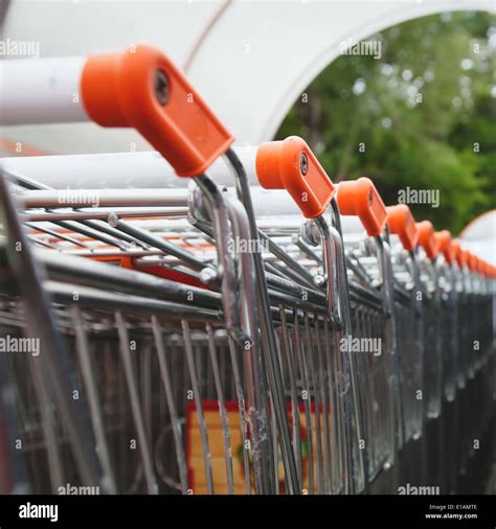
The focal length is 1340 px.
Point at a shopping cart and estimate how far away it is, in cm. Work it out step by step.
Location: (375, 328)
Endpoints: (362, 178), (387, 491)
Apparent size = sqrt((387 - 362)^2 + (491 - 178)^2) = 314 px
Actual size: about 44.8 cm
Depth = focal length * actual size / apparent size = 1340 * 44.8 / 314 = 191.2 cm
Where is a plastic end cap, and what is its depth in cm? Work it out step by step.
Location: (295, 174)
Endpoints: (262, 143), (328, 205)
Apparent size = sqrt((328 - 262)^2 + (205 - 143)^2) = 91 px
Actual size: about 8.5 cm
Depth = focal length * actual size / apparent size = 1340 * 8.5 / 91 = 125.2 cm
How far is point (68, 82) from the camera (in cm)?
90.5
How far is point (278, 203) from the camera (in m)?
1.47
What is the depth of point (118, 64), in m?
0.91
